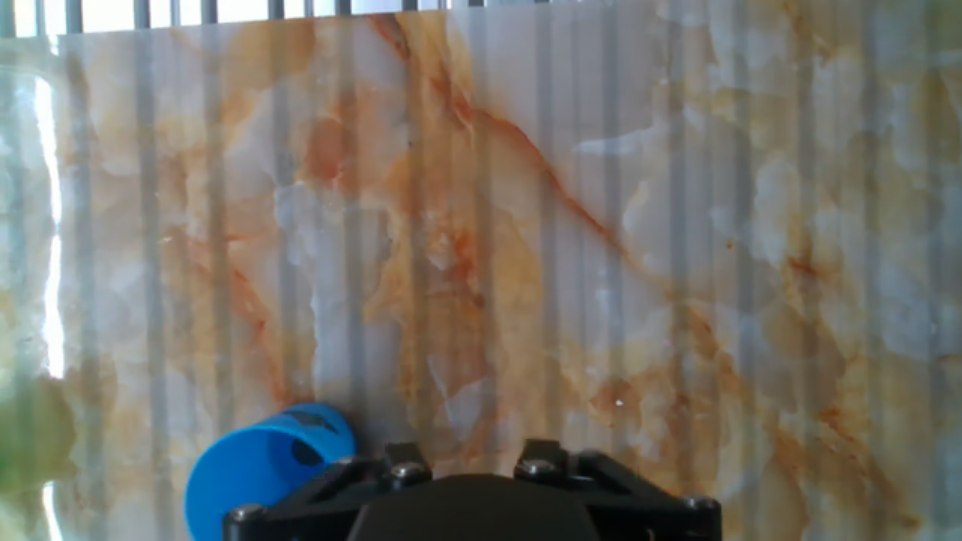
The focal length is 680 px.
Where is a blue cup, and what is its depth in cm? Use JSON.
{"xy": [269, 469], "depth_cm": 39.8}
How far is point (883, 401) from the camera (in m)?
0.422
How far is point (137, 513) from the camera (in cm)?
41.1
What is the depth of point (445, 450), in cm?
41.5
